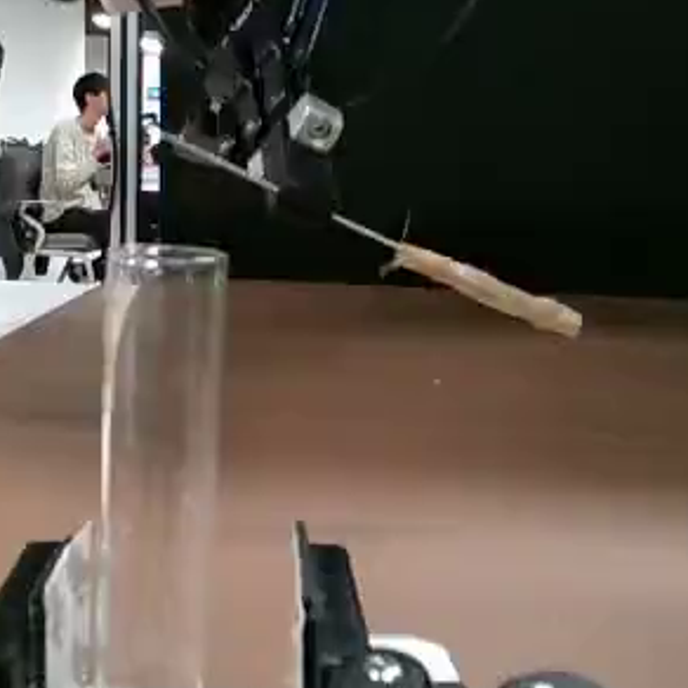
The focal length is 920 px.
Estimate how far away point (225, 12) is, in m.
0.453
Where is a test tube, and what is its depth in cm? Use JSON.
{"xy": [163, 333], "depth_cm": 14.7}
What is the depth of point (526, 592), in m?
0.409
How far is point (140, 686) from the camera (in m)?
0.155
